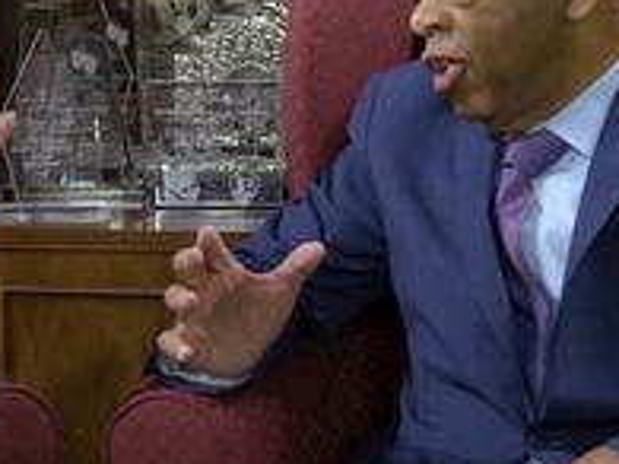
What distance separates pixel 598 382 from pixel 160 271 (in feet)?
3.15

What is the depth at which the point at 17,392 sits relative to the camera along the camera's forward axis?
272 cm

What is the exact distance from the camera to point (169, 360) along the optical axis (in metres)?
2.80

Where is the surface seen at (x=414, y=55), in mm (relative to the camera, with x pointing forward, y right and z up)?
(3178, 115, 194)

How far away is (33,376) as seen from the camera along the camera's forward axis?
357 centimetres

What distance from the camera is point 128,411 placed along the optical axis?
2.76 metres

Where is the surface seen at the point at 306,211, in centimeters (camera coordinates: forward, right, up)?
(290, 0, 2)

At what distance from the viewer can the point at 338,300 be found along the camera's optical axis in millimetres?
2874

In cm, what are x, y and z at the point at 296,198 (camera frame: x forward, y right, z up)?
(296, -1, 3)

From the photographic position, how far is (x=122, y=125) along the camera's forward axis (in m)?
3.69

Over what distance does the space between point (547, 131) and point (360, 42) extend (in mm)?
318

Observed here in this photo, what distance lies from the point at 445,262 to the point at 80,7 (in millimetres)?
1152

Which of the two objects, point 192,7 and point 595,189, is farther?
point 192,7

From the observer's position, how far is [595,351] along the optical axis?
2709 mm

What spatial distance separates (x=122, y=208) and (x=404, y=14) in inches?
27.4

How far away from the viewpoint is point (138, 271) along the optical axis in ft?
11.6

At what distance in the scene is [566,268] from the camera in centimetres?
273

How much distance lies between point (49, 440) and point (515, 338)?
0.46 metres

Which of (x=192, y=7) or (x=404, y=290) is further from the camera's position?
(x=192, y=7)

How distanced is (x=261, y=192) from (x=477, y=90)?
930 mm
